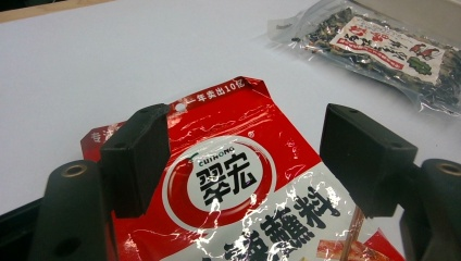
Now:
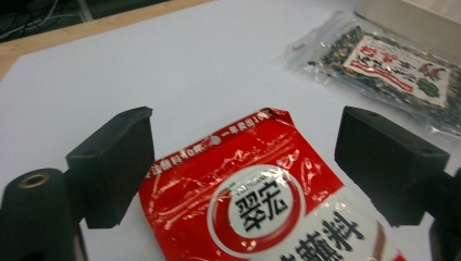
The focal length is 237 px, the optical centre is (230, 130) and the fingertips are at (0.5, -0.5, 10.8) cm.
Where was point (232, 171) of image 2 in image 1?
[196, 140]
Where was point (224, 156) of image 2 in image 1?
[188, 124]
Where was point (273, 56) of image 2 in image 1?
[256, 34]
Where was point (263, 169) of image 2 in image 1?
[232, 140]
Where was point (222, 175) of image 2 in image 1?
[184, 144]
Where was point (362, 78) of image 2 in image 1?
[349, 55]
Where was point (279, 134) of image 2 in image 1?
[254, 105]
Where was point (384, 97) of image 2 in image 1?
[372, 74]
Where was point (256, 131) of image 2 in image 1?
[226, 100]
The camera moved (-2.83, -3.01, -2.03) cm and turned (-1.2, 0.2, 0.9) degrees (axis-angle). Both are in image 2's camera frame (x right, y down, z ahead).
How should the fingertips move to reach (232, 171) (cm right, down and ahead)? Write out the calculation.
In image 1: (196, 140)
Lens distortion: small
Corrected for the turn = (196, 140) rotated by (1.2, -0.2, -0.9) degrees = (195, 136)
Parallax in x = 195 - 232 = -37 px
Pixels from centre = 195 - 230 = -35 px
Depth = (focal length * move right - pixels from centre * move ahead) / parallax = (237 * (-2.83) - (-35) * (-2.03)) / (-37) = (-670.71 - 71.05) / (-37) = -741.76 / (-37) = 20.0 cm
Right of the camera = (x - centre x) * depth / focal length = (232 - 230) * 20.0 / 237 = 0.2 cm
Down from the camera = (y - centre y) * depth / focal length = (171 - 130) * 20.0 / 237 = 3.5 cm
Offset = (right, down, depth) - fingertips = (0.2, 3.5, 20.0) - (0.5, -0.5, 10.8) = (-0.3, 4.0, 9.2) cm
Would the fingertips close on that exact spot? no
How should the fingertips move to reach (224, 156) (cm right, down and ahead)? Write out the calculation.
In image 1: (188, 124)
Lens distortion: small
Corrected for the turn = (188, 124) rotated by (1.2, -0.2, -0.9) degrees = (187, 120)
Parallax in x = 187 - 224 = -37 px
Pixels from centre = 187 - 230 = -43 px
Depth = (focal length * move right - pixels from centre * move ahead) / parallax = (237 * (-2.83) - (-43) * (-2.03)) / (-37) = (-670.71 - 87.29) / (-37) = -758 / (-37) = 20.5 cm
Right of the camera = (x - centre x) * depth / focal length = (224 - 230) * 20.5 / 237 = -0.5 cm
Down from the camera = (y - centre y) * depth / focal length = (156 - 130) * 20.5 / 237 = 2.2 cm
Offset = (right, down, depth) - fingertips = (-0.5, 2.2, 20.5) - (0.5, -0.5, 10.8) = (-1.0, 2.7, 9.7) cm
Would the fingertips close on that exact spot? no
